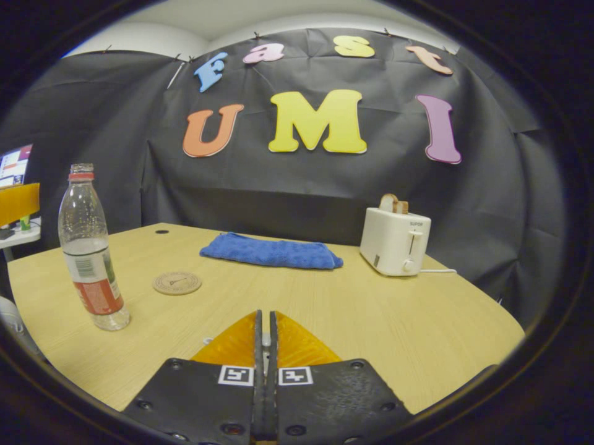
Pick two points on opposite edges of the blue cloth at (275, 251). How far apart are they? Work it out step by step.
True span ≈ 34.8 cm
Edge pixels: (210, 244), (341, 259)
Apparent span = √((341 - 210)² + (259 - 244)²) = 132 px
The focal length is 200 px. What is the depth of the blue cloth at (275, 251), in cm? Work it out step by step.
Distance from the camera = focal length × true span / apparent span = 200 × 34.8 / 132 = 52.7 cm
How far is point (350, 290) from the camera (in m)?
0.34
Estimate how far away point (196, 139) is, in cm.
81.1
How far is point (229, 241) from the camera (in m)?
0.54
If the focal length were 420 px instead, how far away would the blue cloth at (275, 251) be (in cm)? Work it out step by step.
Distance from the camera = focal length × true span / apparent span = 420 × 34.8 / 132 = 110.7 cm
